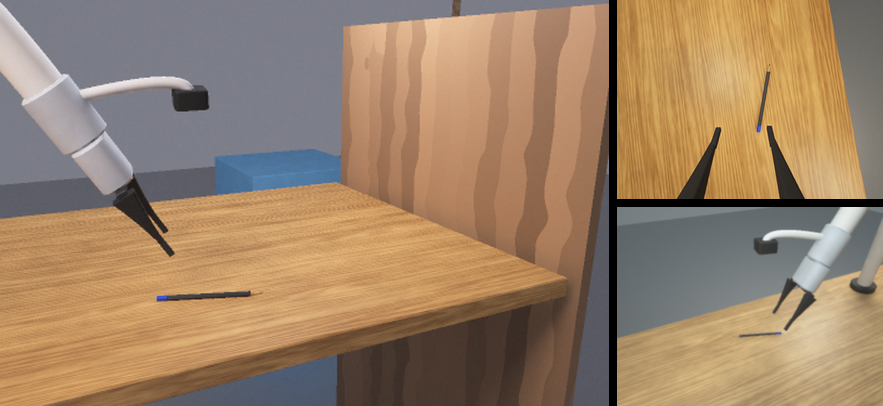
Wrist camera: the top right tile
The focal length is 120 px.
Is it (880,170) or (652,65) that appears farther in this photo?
(880,170)

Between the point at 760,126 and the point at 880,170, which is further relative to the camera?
the point at 880,170

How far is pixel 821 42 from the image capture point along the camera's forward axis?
24.0 cm

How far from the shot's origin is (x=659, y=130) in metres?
0.272

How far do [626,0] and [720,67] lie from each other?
0.970ft

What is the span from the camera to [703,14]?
0.271m

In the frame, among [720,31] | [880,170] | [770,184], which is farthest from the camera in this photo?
[880,170]

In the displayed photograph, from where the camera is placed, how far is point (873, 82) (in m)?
0.899

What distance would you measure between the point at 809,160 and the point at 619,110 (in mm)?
436

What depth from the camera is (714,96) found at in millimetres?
261

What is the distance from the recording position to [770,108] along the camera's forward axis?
24.6cm

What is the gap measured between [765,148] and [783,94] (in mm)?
115

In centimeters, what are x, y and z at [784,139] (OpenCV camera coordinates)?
(6.9, 8.0, 24.1)

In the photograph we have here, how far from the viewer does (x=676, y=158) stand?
26.5 centimetres

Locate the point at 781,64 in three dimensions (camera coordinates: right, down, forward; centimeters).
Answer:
(6.4, -7.1, 24.7)

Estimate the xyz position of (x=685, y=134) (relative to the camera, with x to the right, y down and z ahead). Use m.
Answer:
(-0.140, 0.077, 0.265)

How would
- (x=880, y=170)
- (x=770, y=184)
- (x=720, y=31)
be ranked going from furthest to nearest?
1. (x=880, y=170)
2. (x=720, y=31)
3. (x=770, y=184)

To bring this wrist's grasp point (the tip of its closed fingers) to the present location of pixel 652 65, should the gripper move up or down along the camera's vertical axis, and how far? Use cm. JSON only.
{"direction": "up", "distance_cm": 12.0}

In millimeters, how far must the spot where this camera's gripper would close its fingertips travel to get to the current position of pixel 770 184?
150

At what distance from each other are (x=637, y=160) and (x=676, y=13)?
347 millimetres

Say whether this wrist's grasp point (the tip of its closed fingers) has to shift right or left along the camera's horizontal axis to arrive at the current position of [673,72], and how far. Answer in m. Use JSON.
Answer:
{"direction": "left", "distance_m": 0.164}

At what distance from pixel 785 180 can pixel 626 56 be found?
1.349 feet

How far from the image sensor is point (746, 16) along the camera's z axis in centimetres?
26.0

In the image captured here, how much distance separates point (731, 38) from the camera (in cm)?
26.2

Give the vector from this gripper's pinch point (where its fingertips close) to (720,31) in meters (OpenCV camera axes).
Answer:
(-0.057, -0.190, 0.089)

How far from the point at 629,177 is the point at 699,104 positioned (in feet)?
0.767
